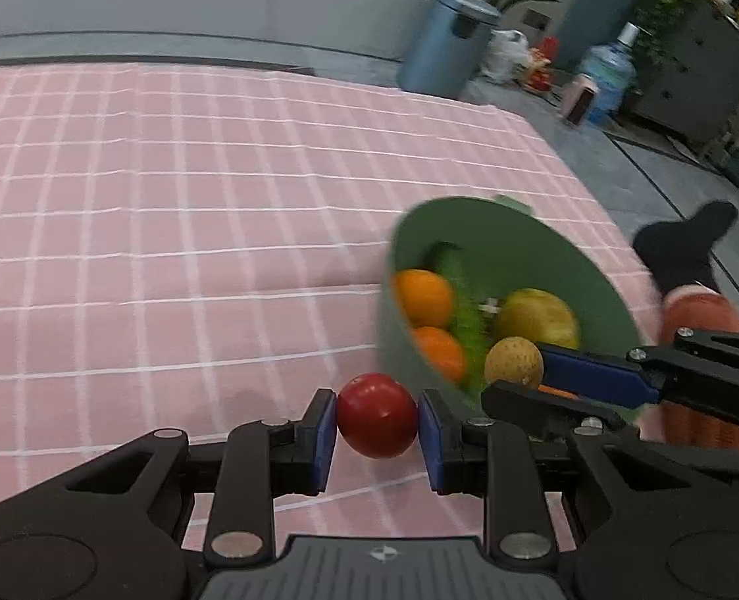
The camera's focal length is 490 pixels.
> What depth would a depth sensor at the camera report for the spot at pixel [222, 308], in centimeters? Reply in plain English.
Along the camera's viewing axis, the spot at pixel [222, 308] is 30.9 cm out.
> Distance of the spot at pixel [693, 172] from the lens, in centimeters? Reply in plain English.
Along the camera's viewing axis, the spot at pixel [693, 172] is 249.9 cm out.
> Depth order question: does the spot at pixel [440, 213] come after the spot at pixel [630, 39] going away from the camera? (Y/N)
N
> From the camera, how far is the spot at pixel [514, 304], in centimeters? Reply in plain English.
Looking through the camera, the spot at pixel [514, 304] is about 33.5 cm away.
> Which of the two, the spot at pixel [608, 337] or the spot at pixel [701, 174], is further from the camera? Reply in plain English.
Of the spot at pixel [608, 337] and the spot at pixel [701, 174], the one with the larger depth is the spot at pixel [701, 174].
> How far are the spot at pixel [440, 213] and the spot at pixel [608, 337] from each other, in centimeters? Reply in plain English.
The spot at pixel [440, 213] and the spot at pixel [608, 337] sit about 15.6 cm from each other.
